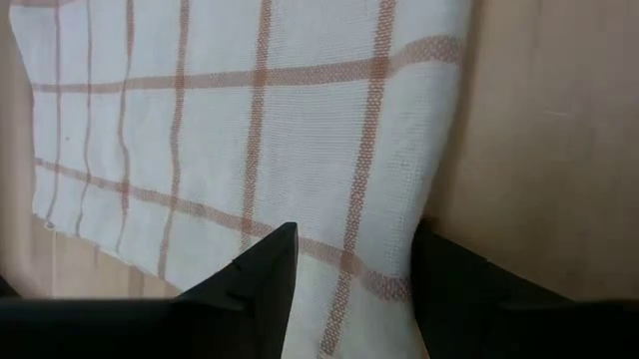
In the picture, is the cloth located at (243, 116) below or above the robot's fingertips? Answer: above
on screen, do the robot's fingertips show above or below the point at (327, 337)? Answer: above
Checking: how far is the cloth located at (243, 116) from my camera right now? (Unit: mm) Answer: 139
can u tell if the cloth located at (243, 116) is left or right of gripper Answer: left
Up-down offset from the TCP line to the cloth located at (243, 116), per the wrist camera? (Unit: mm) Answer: up by 35
